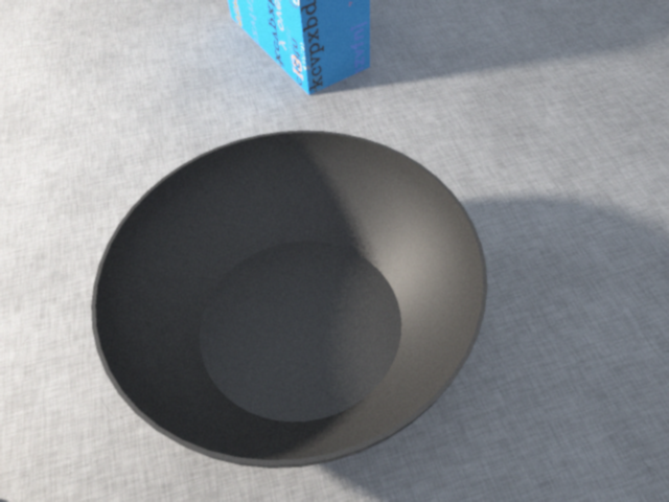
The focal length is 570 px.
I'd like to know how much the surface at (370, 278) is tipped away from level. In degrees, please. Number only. 0
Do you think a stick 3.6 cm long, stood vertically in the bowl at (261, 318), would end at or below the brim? yes
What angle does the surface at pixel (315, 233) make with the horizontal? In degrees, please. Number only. 44
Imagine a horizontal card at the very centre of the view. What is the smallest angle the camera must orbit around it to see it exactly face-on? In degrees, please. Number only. 36
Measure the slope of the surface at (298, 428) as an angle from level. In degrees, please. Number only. 45
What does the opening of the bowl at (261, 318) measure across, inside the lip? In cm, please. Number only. 17.7
